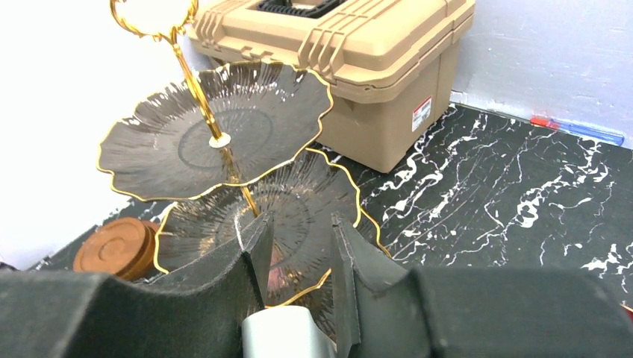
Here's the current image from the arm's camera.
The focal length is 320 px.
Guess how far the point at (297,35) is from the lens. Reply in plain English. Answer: The depth is 423 millimetres.
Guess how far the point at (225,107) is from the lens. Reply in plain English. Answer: The depth is 268 millimetres.
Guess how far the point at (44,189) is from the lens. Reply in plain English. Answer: The depth is 543 millimetres.
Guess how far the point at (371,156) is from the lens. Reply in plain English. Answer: The depth is 490 millimetres.
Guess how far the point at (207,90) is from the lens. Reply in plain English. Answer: The depth is 277 millimetres.
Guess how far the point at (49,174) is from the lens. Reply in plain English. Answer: The depth is 540 millimetres.
